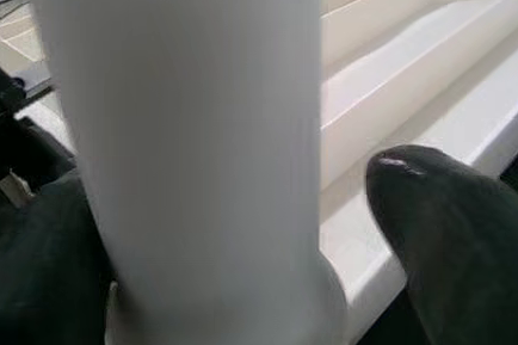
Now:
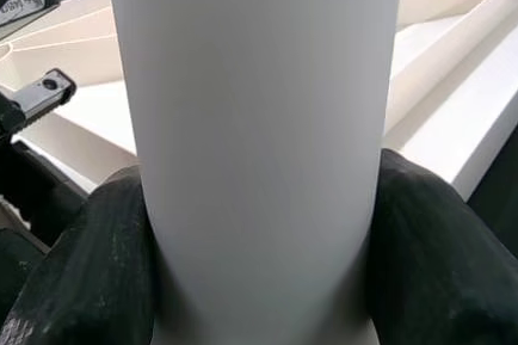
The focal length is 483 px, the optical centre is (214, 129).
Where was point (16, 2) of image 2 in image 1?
out of view
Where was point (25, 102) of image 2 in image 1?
[32, 77]
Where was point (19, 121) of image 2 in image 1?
[20, 99]
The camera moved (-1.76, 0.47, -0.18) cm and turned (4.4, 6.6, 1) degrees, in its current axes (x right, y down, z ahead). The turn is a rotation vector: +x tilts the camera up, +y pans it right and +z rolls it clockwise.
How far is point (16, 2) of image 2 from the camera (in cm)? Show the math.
Match in image 1: out of view, so can't triangulate
Depth ≈ 10.7 cm
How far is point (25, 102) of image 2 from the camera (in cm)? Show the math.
Match in image 1: (32, 77)
Lens distortion: small
Without the rotation = (32, 77) rotated by (-4.4, -6.6, -1) degrees = (-34, 116)
Parallax in x = -34 - 25 = -59 px
Pixels from centre = -34 - 214 = -248 px
Depth = (focal length × move right - pixels from centre × move ahead) / parallax = (483 × (-1.76) - (-248) × (-0.18)) / (-59) = (-850.08 - 44.64) / (-59) = -894.72 / (-59) = 15.2 cm
